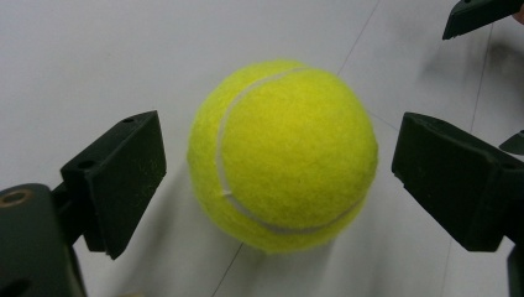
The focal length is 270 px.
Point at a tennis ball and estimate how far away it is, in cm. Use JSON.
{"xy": [282, 150], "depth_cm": 6.8}
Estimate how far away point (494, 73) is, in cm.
20.3
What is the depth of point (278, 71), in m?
0.079
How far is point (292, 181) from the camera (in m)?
0.068
